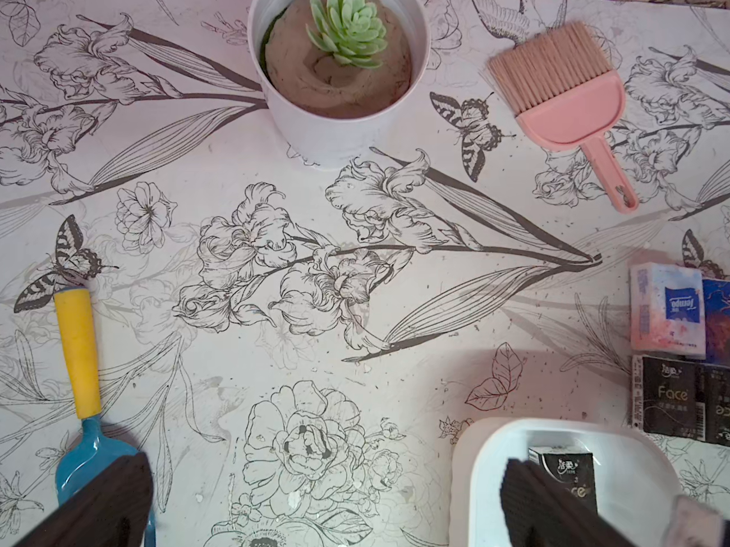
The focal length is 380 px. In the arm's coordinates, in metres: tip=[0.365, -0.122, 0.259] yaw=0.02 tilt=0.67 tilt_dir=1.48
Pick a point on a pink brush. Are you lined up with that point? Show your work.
Pink brush: at (560, 93)
Going straight down, the gripper lands at: (309, 384)
Gap right in the image ~ 0.259 m
Gap up in the image ~ 0.270 m
Image right, in the arm's axes = (cos(yaw), sin(yaw)) = (cos(0.02), sin(0.02)) = (1.000, 0.020)
Image up, in the arm's axes = (-sin(yaw), cos(yaw)) = (-0.020, 1.000)
Move = gap right * image right + gap up * image up = 0.259 * (1.000, 0.020) + 0.270 * (-0.020, 1.000) = (0.254, 0.275) m
New position = tip + move = (0.365, -0.122) + (0.254, 0.275) = (0.619, 0.153) m
Length of the move = sqrt(0.254**2 + 0.275**2) = 0.374 m
Lined up (within 0.02 m)? 0.374 >= 0.02, so no
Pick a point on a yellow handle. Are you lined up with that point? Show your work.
Yellow handle: at (78, 355)
Going straight down, the gripper lands at: (309, 384)
Gap right in the image ~ -0.190 m
Gap up in the image ~ 0.026 m
Image right, in the arm's axes = (cos(yaw), sin(yaw)) = (cos(0.02), sin(0.02)) = (1.000, 0.020)
Image up, in the arm's axes = (-sin(yaw), cos(yaw)) = (-0.020, 1.000)
Move = gap right * image right + gap up * image up = -0.190 * (1.000, 0.020) + 0.026 * (-0.020, 1.000) = (-0.191, 0.022) m
New position = tip + move = (0.365, -0.122) + (-0.191, 0.022) = (0.174, -0.100) m
Length of the move = sqrt((-0.191)**2 + 0.022**2) = 0.192 m
Lined up (within 0.02 m)? 0.192 >= 0.02, so no
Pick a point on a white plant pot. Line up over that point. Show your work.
White plant pot: at (336, 52)
Going straight down, the gripper lands at: (309, 384)
Gap right in the image ~ 0.014 m
Gap up in the image ~ 0.218 m
Image right, in the arm's axes = (cos(yaw), sin(yaw)) = (cos(0.02), sin(0.02)) = (1.000, 0.020)
Image up, in the arm's axes = (-sin(yaw), cos(yaw)) = (-0.020, 1.000)
Move = gap right * image right + gap up * image up = 0.014 * (1.000, 0.020) + 0.218 * (-0.020, 1.000) = (0.010, 0.218) m
New position = tip + move = (0.365, -0.122) + (0.010, 0.218) = (0.375, 0.096) m
Length of the move = sqrt(0.010**2 + 0.218**2) = 0.218 m
Lined up before moving (within 0.02 m)? 0.218 >= 0.02, so no
